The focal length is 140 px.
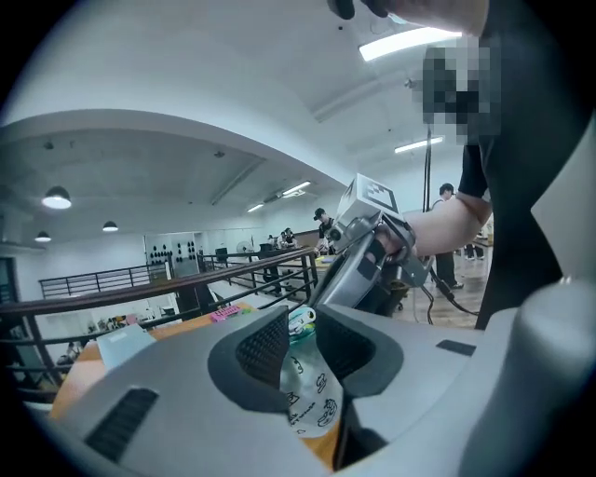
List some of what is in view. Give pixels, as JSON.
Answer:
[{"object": "zipper pouch", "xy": [314, 399]}]

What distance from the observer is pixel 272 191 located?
5.868 metres

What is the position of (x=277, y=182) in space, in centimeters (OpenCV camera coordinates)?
(-84.0, -207.6, 508.8)

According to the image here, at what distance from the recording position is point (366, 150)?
344.2cm

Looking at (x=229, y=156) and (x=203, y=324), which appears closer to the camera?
(x=203, y=324)

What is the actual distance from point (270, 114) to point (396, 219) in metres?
1.989

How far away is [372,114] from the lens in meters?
2.127

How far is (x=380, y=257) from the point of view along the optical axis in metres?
0.140

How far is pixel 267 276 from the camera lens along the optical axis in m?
2.659

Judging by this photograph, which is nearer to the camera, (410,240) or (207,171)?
(410,240)

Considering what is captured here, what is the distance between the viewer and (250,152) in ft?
4.345

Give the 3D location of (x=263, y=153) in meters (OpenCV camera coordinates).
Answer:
(-0.399, -0.924, 1.394)

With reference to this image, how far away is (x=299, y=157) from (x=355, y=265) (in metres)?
1.885

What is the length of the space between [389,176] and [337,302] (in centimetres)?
504.9

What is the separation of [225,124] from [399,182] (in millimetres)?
4694

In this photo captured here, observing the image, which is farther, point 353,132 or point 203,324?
point 353,132

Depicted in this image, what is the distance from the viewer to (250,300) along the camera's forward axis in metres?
2.542

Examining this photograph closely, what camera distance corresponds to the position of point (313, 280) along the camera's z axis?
5.538 ft
